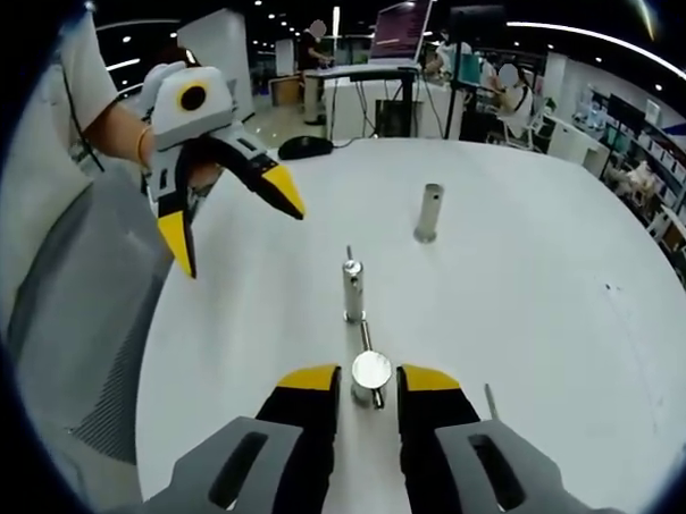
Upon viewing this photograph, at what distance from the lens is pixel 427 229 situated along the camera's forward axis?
0.818 feet

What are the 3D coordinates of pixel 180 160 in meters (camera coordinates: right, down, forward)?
(-0.138, -0.081, 0.157)

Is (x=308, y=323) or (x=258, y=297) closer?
(x=308, y=323)

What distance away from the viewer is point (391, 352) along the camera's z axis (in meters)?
0.18

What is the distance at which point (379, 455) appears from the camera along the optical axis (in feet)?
0.40

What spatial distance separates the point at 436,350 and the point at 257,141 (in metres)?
0.24

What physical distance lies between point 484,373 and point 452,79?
6.321 feet

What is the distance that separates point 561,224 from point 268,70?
5786mm

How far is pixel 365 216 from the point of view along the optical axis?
0.979 ft

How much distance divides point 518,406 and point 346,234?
248 mm

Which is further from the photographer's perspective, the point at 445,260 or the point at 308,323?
the point at 445,260

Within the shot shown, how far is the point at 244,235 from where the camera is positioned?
11.28 inches

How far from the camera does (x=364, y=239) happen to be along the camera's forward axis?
0.27 metres

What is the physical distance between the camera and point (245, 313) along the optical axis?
0.681ft

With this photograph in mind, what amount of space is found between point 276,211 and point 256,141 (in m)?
0.13

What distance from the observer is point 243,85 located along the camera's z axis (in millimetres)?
3273

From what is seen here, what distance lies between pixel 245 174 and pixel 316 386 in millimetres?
167

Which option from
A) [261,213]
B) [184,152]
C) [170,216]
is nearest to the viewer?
[170,216]

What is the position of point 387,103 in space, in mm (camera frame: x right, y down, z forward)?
(393, -1441, 1904)

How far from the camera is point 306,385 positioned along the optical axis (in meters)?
0.09

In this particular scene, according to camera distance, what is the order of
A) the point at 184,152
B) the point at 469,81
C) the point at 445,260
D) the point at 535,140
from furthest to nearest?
the point at 535,140 → the point at 469,81 → the point at 445,260 → the point at 184,152

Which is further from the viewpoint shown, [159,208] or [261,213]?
[261,213]

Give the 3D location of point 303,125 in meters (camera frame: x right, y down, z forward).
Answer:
(-0.623, -1.995, 3.245)
